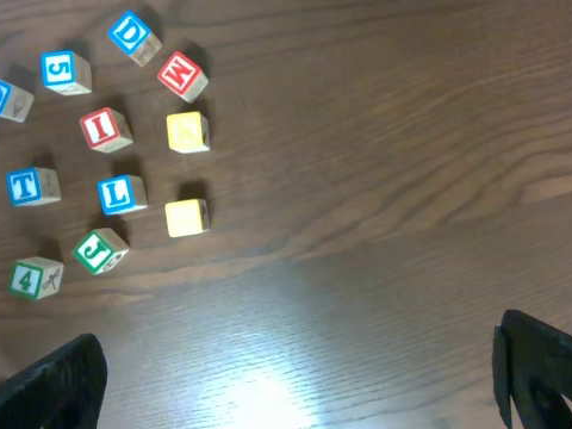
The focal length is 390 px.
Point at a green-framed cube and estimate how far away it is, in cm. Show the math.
Position in the image: (103, 249)
Endpoints: (85, 266), (116, 235)
Apparent size = √((116 - 85)² + (266 - 235)²) = 44 px
Real size ≈ 3.8 cm
Depth = focal length · real size / apparent size = 390 · 3.8 / 44 = 33.7 cm
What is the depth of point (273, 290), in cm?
37.5
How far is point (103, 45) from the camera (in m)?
0.379
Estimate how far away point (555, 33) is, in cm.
36.3
